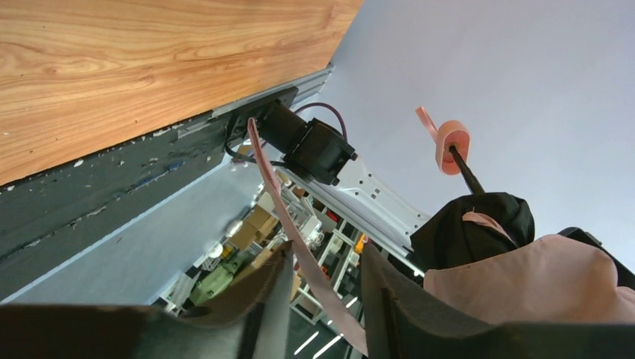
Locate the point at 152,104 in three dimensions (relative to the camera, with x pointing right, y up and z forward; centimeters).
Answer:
(-15.7, 7.2, 29.6)

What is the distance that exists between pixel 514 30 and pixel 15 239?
77.5 cm

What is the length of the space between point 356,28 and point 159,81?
1.741ft

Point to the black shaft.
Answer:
(467,173)

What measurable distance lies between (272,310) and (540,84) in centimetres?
75.8

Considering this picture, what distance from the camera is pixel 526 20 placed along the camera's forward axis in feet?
1.96

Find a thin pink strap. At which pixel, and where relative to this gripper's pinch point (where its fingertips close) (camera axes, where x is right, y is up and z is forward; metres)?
(296, 239), offset (-0.008, -0.002, -0.039)

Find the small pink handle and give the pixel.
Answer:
(453, 138)

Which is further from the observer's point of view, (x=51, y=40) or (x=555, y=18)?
(x=555, y=18)

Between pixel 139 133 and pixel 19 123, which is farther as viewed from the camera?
pixel 139 133

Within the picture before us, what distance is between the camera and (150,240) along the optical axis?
20.26 inches

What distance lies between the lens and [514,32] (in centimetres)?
61.1

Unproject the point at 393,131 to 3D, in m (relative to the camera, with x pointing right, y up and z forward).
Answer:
(0.169, 0.124, 0.780)

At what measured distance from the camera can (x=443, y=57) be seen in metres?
0.67

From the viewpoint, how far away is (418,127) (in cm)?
75.6

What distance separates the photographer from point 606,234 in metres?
0.72

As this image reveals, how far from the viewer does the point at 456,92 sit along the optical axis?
2.281 feet

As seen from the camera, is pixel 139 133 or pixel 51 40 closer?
pixel 51 40

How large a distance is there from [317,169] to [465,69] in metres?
0.43

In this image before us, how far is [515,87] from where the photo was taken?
653 mm
